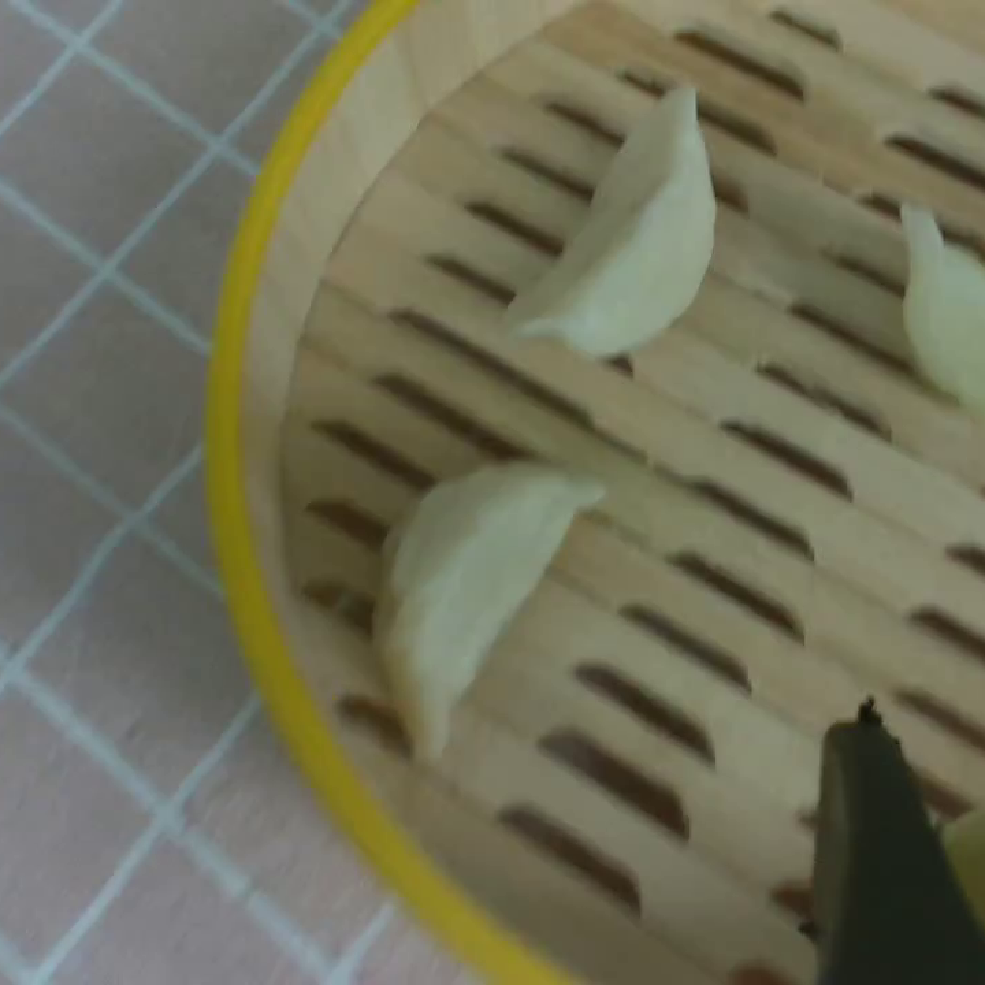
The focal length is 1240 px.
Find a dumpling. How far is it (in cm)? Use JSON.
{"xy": [621, 282], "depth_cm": 23.6}
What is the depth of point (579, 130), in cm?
26.3
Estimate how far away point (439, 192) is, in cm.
25.7
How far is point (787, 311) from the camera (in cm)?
25.3
